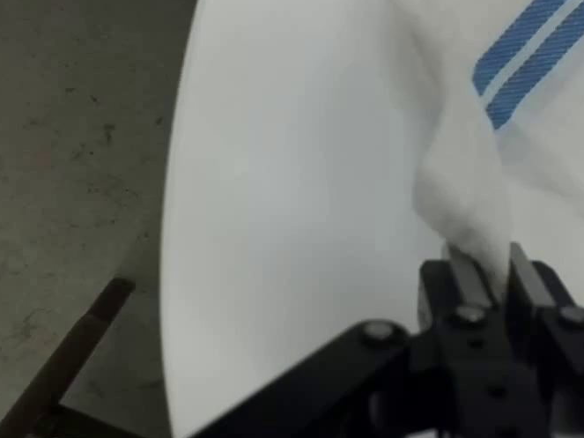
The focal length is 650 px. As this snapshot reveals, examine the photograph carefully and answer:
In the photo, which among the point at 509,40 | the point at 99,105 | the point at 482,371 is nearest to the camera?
the point at 482,371

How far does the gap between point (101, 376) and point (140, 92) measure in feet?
1.63

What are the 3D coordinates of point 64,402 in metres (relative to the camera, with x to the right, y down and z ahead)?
(-0.389, 0.317, 1.170)

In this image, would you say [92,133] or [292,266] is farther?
[92,133]

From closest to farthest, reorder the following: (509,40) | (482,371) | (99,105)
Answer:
(482,371)
(509,40)
(99,105)

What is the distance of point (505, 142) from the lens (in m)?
0.26

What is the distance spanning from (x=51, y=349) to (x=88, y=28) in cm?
54.1

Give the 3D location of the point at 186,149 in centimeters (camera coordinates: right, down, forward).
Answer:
(-4.2, -2.8, 26.6)

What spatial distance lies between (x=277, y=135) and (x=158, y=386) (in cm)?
99.5

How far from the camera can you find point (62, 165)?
1.07 meters

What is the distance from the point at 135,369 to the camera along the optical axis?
3.822 ft

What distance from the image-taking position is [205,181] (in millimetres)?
268

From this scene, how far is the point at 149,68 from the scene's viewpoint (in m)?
1.03

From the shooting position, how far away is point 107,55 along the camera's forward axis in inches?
40.25

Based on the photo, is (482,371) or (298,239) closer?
(482,371)

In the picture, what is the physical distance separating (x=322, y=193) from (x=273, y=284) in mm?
45

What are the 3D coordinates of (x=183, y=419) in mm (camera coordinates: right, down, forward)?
(-47, 88, 293)

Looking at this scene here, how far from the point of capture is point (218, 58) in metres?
0.26

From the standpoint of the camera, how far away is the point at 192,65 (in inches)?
10.15

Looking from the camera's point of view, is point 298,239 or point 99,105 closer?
point 298,239

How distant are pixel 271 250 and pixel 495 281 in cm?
13.5

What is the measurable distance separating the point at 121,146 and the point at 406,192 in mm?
860

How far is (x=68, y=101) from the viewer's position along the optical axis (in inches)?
41.02
